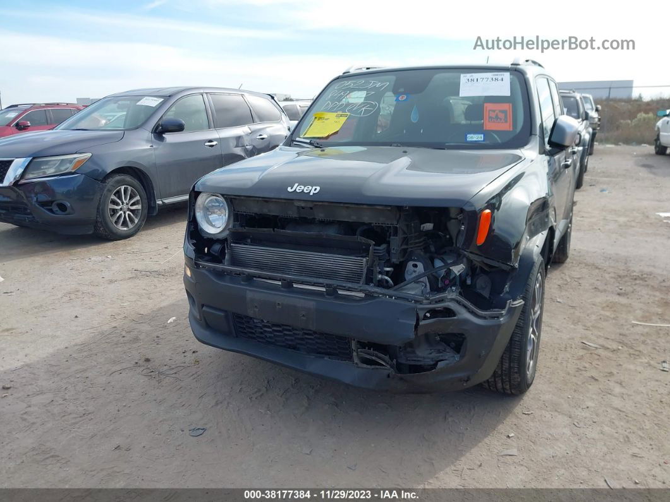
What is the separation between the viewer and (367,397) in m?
3.24

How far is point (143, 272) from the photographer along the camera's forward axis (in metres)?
5.53

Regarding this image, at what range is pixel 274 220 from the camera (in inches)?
123

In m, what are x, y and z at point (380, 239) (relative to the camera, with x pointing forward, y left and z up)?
(2.82, -0.23, 0.06)

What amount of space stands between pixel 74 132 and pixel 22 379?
171 inches

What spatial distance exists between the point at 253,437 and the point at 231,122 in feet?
20.0

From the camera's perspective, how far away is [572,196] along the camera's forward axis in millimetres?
5309

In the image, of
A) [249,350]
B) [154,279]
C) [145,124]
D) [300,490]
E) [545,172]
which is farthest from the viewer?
[145,124]

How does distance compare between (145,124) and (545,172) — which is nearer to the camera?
(545,172)

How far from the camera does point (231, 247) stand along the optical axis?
3035 mm

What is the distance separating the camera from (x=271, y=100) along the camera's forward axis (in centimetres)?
919

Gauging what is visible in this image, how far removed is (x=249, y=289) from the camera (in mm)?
2805

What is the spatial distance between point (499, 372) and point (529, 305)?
415mm

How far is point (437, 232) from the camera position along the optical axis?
2771mm

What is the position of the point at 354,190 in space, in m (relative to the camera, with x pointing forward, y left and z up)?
(2.64, -0.09, 0.28)

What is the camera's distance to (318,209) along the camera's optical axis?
2.77 m

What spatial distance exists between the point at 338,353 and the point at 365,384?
21 centimetres

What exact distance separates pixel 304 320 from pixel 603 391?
1.87 metres

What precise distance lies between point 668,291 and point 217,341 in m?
4.00

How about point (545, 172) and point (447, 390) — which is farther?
point (545, 172)

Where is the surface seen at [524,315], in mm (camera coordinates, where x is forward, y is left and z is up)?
(2844, -961, -326)

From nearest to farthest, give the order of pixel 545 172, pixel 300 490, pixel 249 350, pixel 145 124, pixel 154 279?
pixel 300 490
pixel 249 350
pixel 545 172
pixel 154 279
pixel 145 124

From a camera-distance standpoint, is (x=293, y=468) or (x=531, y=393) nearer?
(x=293, y=468)
